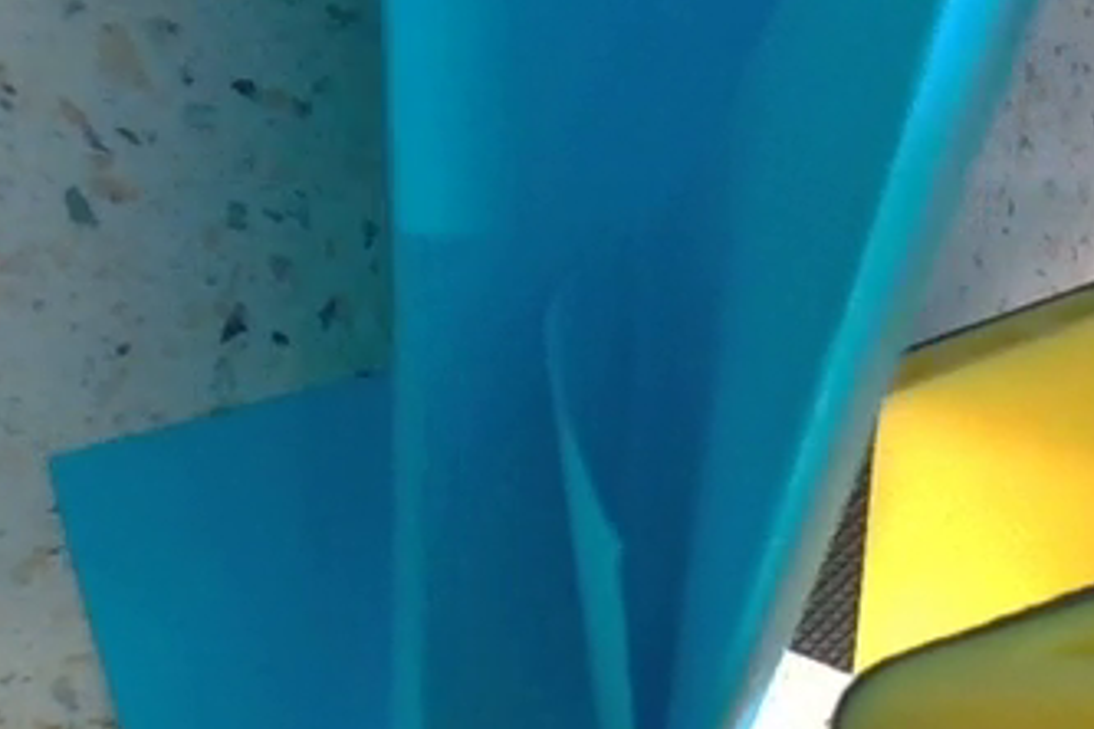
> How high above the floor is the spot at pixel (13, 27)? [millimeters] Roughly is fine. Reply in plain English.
It's 0 millimetres up.
